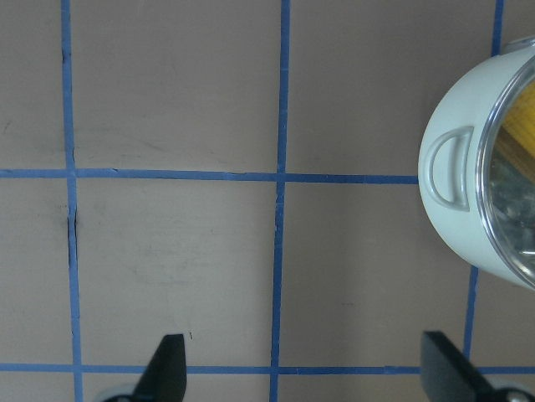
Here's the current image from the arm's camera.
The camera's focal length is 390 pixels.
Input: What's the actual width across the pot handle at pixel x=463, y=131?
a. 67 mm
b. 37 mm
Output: b
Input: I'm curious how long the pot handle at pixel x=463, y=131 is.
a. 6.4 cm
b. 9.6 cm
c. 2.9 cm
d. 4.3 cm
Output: a
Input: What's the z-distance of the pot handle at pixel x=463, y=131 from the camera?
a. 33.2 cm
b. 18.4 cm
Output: a
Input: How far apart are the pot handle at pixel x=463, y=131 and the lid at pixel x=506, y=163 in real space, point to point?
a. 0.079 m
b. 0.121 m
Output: b
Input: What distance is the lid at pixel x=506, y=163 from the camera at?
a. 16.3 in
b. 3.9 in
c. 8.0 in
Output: a
